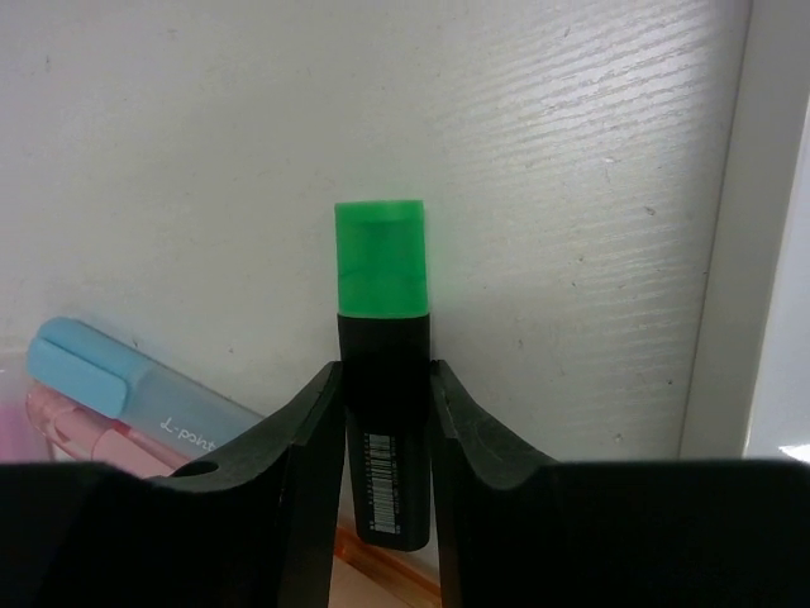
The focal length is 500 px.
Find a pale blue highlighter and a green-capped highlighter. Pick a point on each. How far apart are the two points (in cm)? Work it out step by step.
Pale blue highlighter: pixel (133, 381), depth ≈ 16.4 cm
Green-capped highlighter: pixel (380, 299), depth ≈ 13.4 cm
Difference across the image ≈ 8.8 cm
Depth difference = 16.4 − 13.4 = 3.0 cm
Distance = √(difference across the image² + depth difference²) = √(8.8² + 3.0²) = 9.3 cm
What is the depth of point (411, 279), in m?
0.135
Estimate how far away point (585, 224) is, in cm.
13.6
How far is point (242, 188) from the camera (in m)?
0.159
